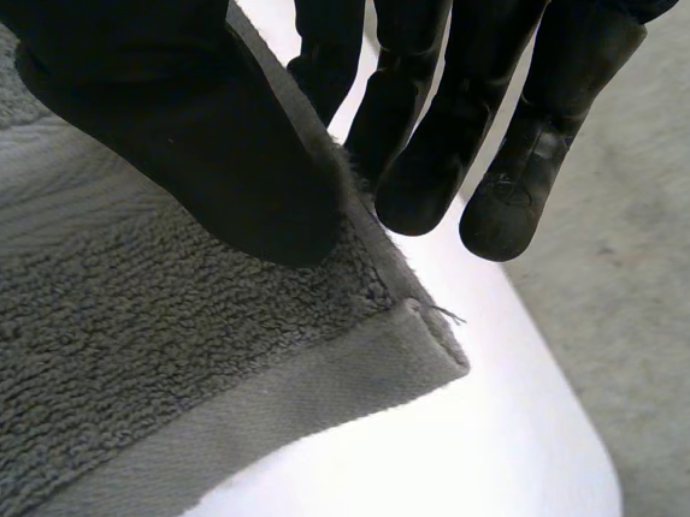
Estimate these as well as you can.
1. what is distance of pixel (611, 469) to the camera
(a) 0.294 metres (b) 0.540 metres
b
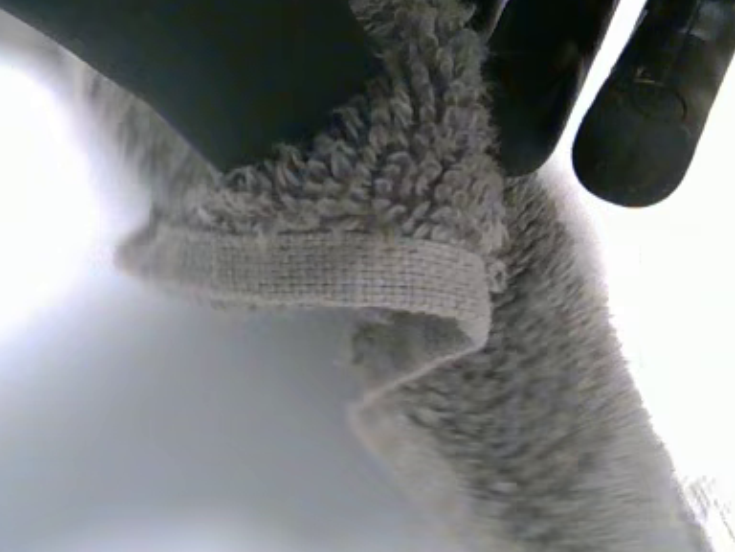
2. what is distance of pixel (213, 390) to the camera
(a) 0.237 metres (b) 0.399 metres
b
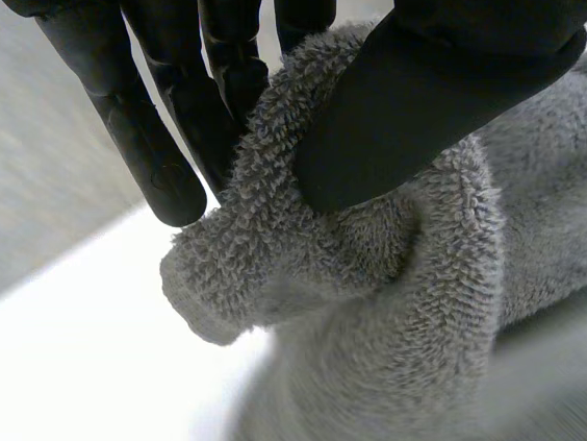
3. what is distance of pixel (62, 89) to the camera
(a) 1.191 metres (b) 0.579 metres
b
